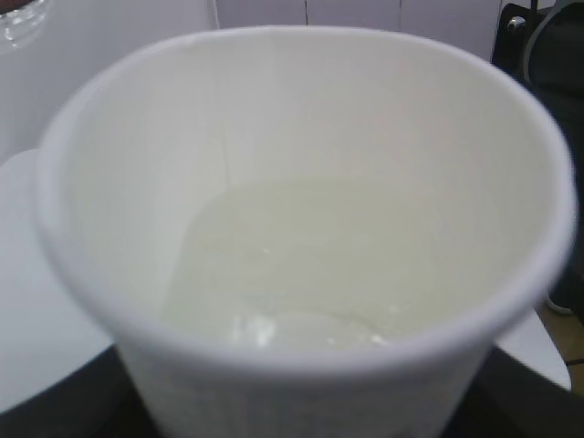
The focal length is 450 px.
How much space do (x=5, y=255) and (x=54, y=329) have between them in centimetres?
12.9

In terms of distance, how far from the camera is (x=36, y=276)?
0.395 meters

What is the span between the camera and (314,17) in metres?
1.109

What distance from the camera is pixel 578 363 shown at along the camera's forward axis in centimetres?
103.2

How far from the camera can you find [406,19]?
43.86 inches

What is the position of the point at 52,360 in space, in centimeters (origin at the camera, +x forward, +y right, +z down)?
(31.9, -16.9, 11.0)

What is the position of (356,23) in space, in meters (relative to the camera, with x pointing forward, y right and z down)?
(1.124, 0.160, -0.450)

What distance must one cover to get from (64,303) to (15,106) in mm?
333

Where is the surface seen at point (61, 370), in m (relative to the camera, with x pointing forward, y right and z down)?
(0.312, -0.159, 0.114)

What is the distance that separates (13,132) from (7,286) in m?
0.267

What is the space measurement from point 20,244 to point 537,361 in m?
0.448

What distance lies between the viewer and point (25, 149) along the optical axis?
0.587 metres

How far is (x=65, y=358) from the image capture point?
1.052 ft

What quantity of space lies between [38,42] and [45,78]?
0.046m

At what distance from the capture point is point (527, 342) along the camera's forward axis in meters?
0.305

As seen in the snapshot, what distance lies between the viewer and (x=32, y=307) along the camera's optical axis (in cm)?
36.5

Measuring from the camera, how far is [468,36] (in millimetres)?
1115
